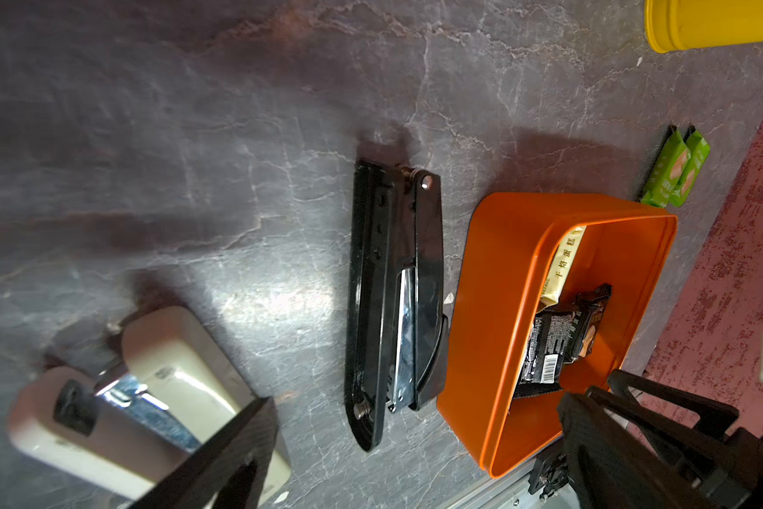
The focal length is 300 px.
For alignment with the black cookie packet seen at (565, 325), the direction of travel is right.
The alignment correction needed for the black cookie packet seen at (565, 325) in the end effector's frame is 12.5 centimeters to the right and 8.7 centimeters down.
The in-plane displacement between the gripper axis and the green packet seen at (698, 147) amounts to 32.1 centimeters to the right and 2.3 centimeters up.
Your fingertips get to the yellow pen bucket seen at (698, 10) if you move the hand 19.2 centimeters to the right, 12.7 centimeters up and 18.7 centimeters forward.
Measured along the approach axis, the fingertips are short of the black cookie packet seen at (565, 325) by 13.5 centimeters.
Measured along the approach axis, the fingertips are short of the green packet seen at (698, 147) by 28.7 centimeters.
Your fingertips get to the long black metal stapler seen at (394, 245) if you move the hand 1.1 centimeters to the left, 2.4 centimeters up and 6.0 centimeters forward.
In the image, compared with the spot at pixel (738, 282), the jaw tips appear lower.
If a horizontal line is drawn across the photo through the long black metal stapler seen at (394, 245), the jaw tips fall below it.
